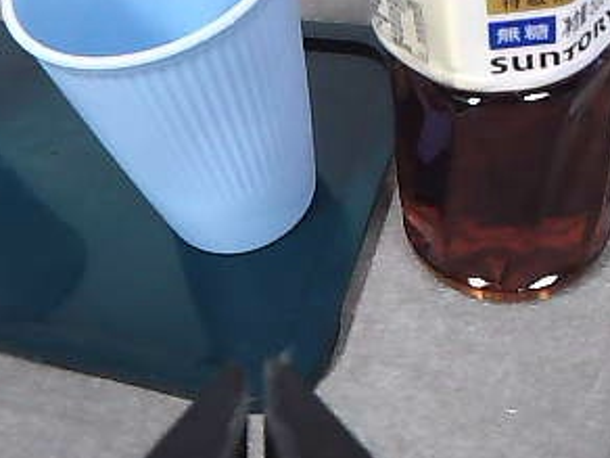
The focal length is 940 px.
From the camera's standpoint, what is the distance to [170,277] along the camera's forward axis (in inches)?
12.58

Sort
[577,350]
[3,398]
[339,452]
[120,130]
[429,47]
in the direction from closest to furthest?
[339,452] → [429,47] → [120,130] → [577,350] → [3,398]

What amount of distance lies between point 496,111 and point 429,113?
1.9 centimetres

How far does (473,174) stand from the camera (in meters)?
0.252

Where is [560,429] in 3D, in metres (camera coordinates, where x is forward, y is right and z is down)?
(0.275, 0.072, 0.056)

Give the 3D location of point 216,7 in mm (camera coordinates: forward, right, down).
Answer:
(306, -29, -73)

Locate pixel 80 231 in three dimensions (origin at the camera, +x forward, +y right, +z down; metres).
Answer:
(0.337, -0.081, 0.001)

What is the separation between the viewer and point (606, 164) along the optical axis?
265 millimetres

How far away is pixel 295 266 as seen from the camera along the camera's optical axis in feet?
1.030

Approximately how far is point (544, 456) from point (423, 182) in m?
0.083

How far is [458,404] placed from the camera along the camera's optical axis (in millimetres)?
284

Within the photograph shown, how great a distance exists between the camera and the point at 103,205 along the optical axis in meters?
0.342

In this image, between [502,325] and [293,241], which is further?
[293,241]

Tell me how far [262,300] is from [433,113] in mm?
99

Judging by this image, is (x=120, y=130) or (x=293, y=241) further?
(x=293, y=241)

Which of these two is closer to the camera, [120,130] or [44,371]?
[120,130]

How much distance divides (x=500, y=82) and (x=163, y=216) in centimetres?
13.5

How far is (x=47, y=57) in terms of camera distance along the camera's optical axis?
0.776ft

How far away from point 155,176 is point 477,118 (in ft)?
0.330

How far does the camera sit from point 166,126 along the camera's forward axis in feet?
0.837

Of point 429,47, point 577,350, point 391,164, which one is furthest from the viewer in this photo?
point 391,164

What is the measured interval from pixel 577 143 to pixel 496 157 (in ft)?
0.068

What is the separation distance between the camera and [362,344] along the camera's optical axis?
0.299m
